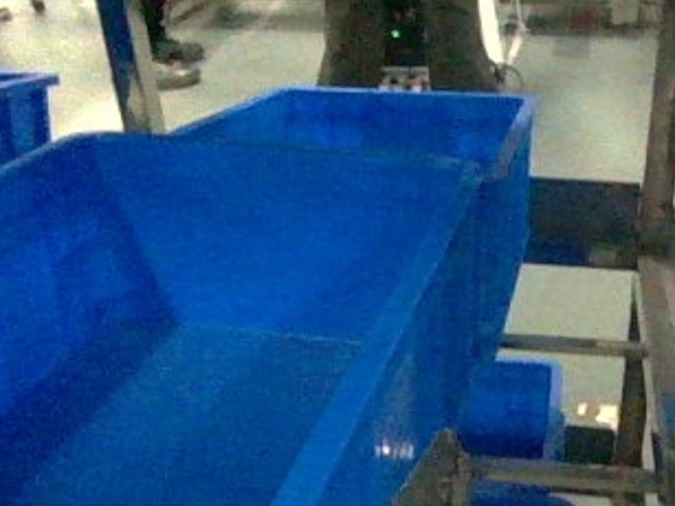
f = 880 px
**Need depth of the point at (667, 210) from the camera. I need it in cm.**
98.1 cm

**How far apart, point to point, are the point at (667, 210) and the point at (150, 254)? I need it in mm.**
582 mm

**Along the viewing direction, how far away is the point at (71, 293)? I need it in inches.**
28.3 in

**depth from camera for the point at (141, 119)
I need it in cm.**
117.0 cm

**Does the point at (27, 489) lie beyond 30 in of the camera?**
nope

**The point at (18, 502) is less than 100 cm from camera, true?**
yep

